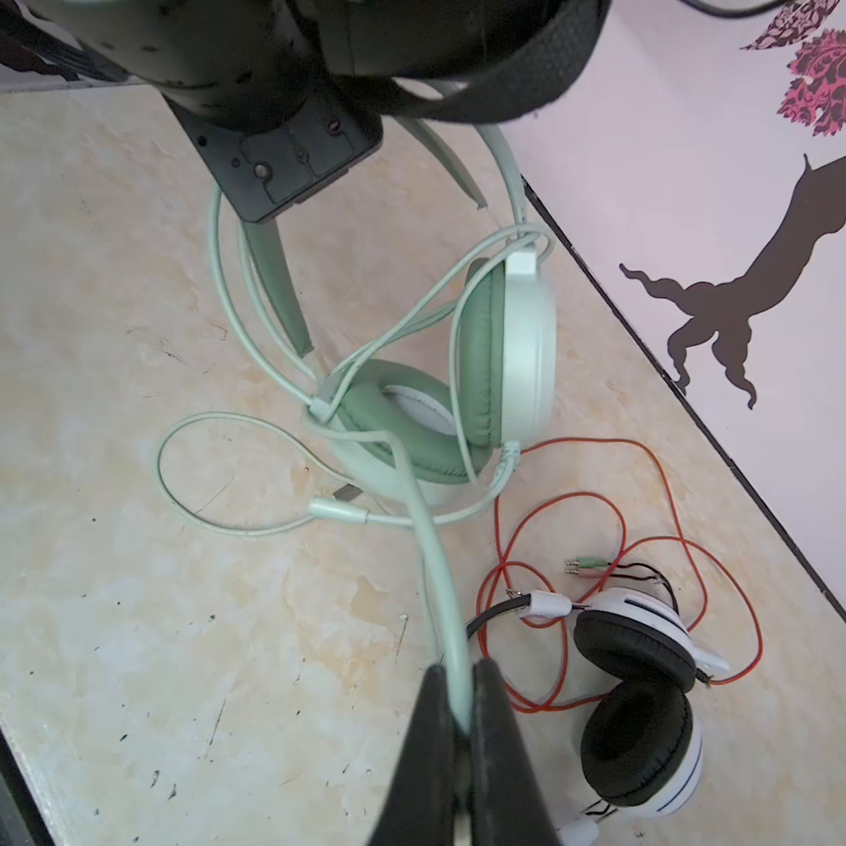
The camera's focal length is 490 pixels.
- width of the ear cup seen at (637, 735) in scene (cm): 10
